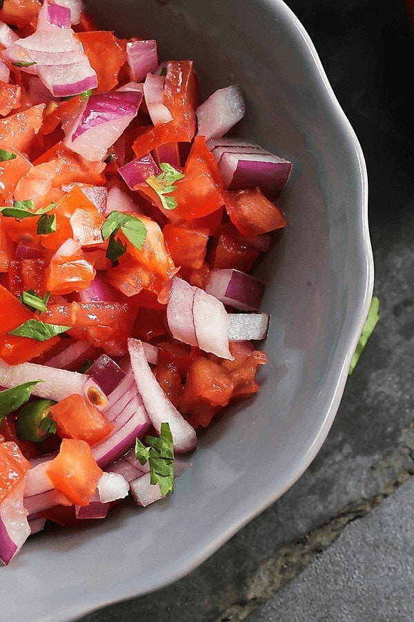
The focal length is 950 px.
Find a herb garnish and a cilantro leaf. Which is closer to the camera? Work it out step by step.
Herb garnish: at (159, 457), depth ≈ 22.1 cm
Cilantro leaf: at (366, 332), depth ≈ 28.7 cm
Depths: 22.1 < 28.7
Answer: herb garnish
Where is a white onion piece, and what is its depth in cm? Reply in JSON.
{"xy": [159, 400], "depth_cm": 22.3}
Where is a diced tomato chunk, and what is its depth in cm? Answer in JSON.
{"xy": [74, 471], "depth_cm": 21.2}
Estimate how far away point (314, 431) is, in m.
0.21
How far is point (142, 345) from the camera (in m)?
0.23
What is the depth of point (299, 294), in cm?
23.0
